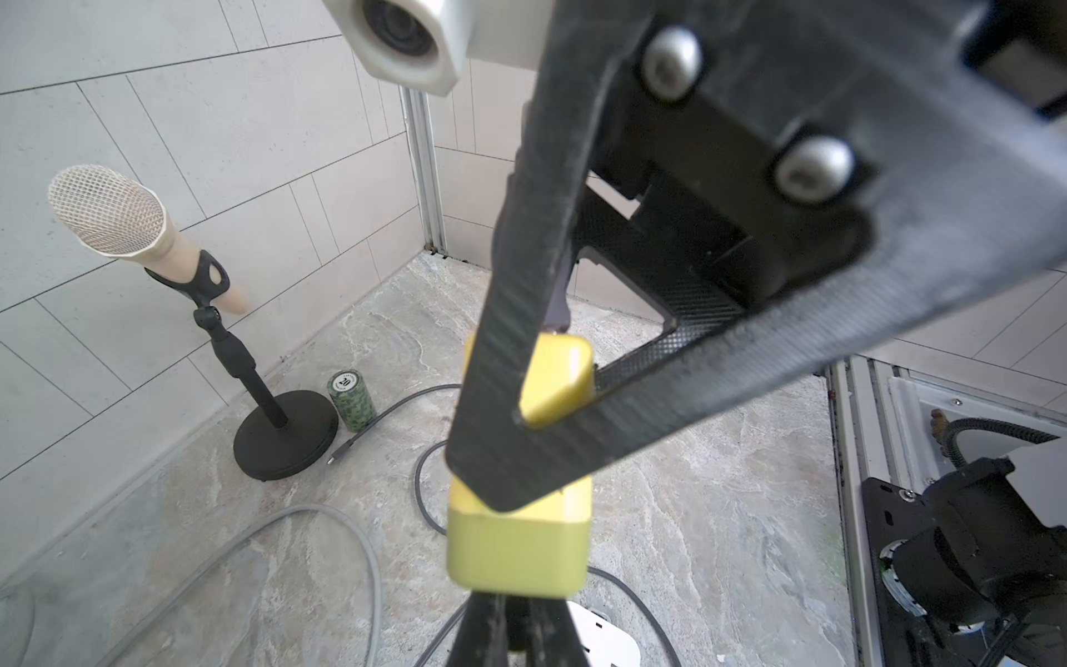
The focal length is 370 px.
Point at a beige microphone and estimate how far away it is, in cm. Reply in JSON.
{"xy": [109, 209], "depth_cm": 21.9}
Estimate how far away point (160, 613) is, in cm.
32.8
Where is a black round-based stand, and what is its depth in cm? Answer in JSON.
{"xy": [272, 452], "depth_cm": 42.0}
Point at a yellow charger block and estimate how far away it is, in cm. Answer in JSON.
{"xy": [520, 552], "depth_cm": 7.3}
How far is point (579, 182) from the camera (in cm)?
5.7
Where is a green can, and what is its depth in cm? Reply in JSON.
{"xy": [346, 387], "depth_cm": 41.7}
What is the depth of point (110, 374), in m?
0.392
